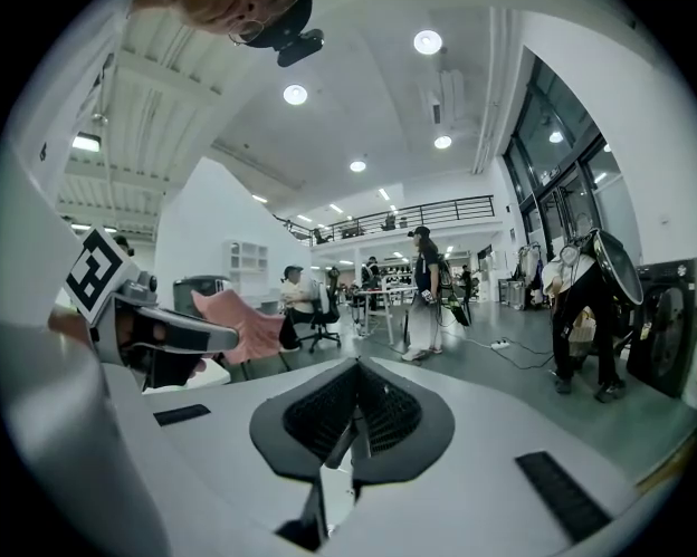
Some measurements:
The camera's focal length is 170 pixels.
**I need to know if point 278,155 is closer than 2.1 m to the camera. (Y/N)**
N

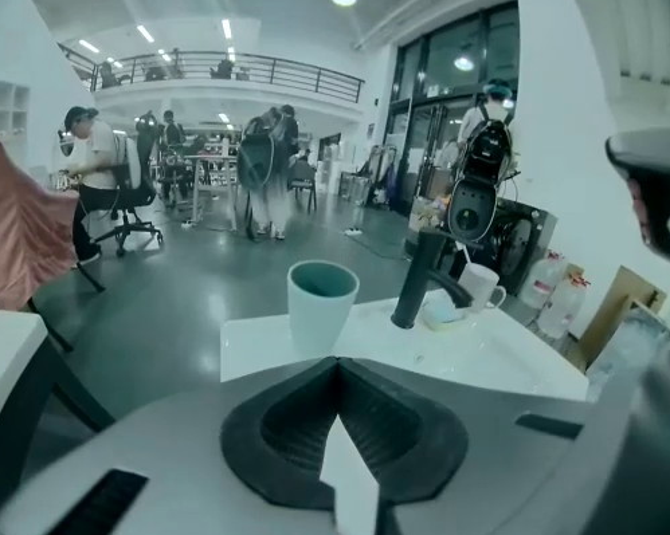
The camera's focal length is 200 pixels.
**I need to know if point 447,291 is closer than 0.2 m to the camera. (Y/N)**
N

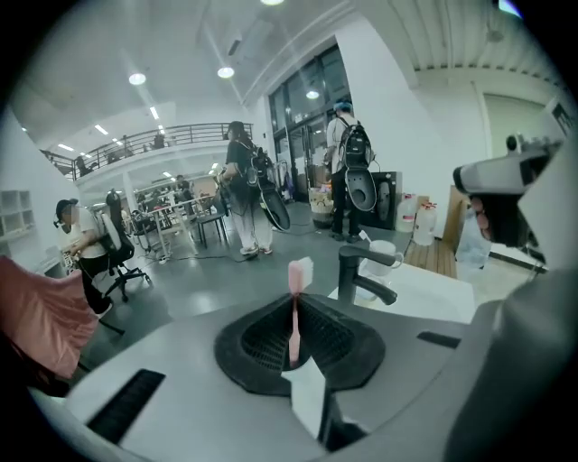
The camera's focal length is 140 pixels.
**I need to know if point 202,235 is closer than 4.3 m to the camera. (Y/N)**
Y

